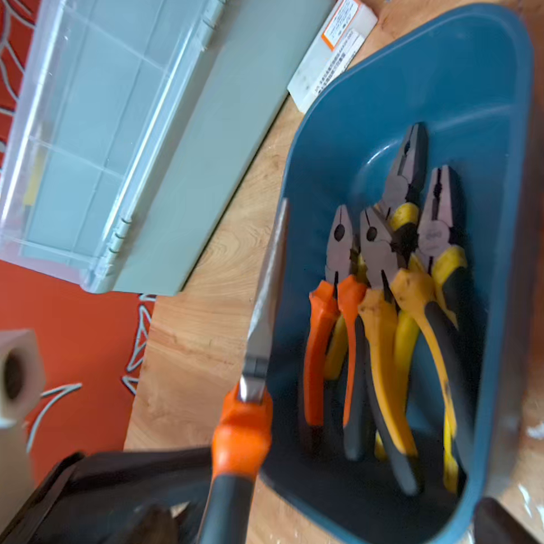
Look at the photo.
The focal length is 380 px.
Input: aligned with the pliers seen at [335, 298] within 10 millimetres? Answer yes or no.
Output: no
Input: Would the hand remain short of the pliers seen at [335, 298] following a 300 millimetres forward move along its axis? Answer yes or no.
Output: no
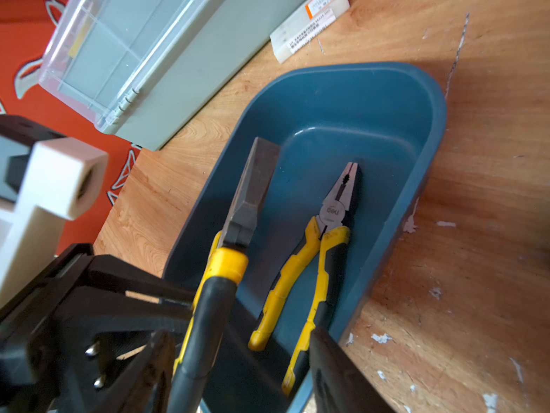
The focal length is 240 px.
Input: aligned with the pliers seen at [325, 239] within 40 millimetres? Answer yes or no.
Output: no
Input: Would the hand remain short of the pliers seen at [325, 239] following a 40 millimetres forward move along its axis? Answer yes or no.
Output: yes
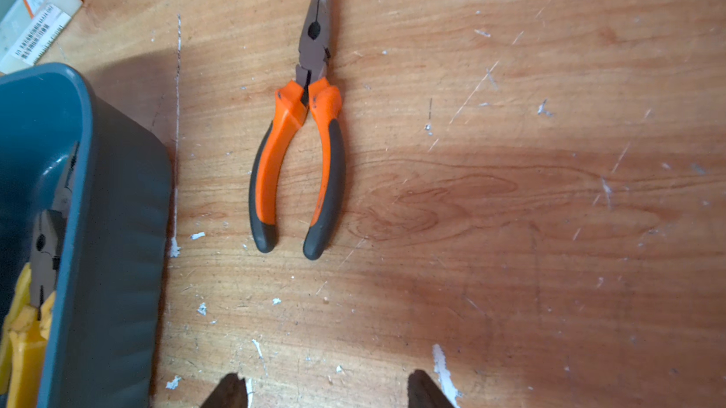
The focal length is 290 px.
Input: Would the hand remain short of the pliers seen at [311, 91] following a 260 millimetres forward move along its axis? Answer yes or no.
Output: no
